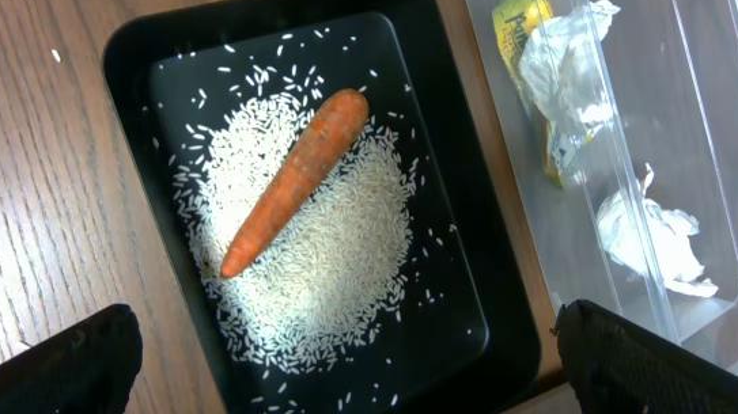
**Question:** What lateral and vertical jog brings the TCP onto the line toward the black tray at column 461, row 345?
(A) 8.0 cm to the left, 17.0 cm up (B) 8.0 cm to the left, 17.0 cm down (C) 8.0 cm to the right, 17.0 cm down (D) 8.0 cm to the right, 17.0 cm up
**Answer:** C

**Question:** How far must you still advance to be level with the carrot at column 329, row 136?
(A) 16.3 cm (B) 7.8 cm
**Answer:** A

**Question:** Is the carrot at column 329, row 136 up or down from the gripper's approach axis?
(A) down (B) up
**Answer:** A

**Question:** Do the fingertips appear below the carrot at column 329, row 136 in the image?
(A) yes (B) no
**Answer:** A

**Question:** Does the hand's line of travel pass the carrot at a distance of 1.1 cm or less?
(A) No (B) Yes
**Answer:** A

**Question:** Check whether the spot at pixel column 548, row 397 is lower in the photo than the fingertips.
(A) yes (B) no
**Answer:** A

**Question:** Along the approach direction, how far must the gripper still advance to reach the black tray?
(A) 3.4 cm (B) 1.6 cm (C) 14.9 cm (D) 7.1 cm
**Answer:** C

